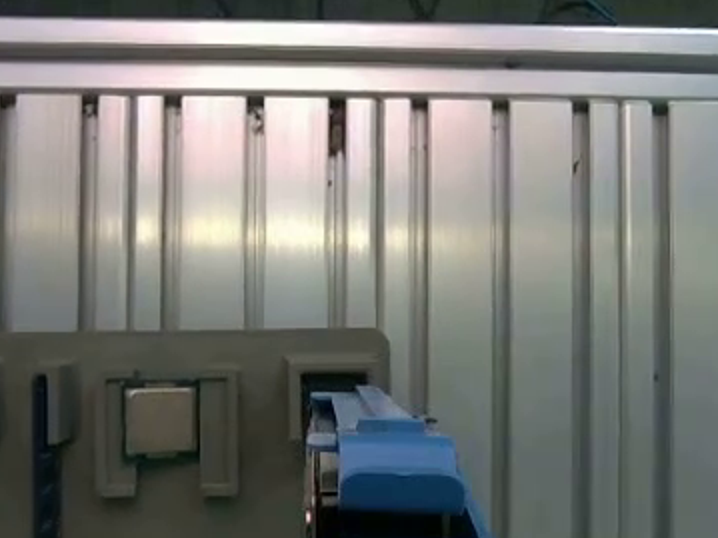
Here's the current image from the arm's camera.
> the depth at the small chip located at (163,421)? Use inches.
14.3
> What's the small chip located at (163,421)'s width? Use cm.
3.2
